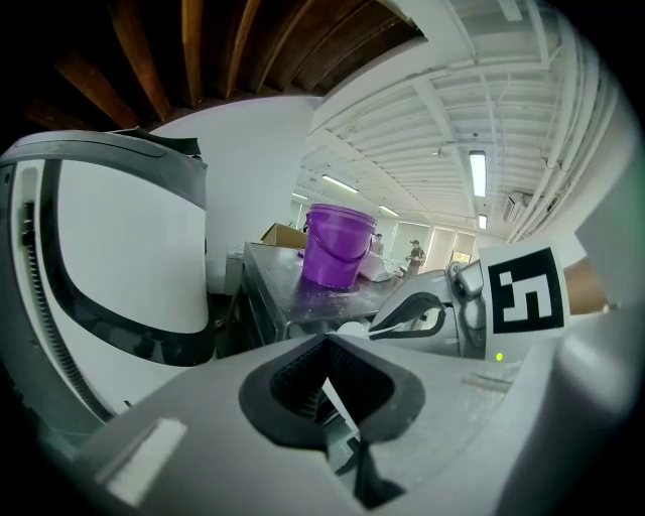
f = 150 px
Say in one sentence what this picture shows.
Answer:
A wide-angle view from a robot gripper shows a purple bucket on a metal table in a white-walled workspace.
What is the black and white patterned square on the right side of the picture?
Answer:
It is a printed square visual marker, like those used for robot tracking.
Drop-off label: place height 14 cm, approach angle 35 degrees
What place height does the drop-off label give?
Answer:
The place height is 14 cm.
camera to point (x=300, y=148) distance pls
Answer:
Depth: 4.7ft.
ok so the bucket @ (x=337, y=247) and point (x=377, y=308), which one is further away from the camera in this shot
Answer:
The bucket @ (x=337, y=247).
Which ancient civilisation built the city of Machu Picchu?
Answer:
The Inca built Machu Picchu.
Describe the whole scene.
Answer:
A fisheye view looks out past a gripper towards a metal table holding a purple bucket, with a cardboard box behind it. A large white and grey machine with a dark trim stands on the left, and a black and white marker is on the right. The room has a white beamed ceiling with bright lights, dark wooden beams at the upper left, and people in the background.
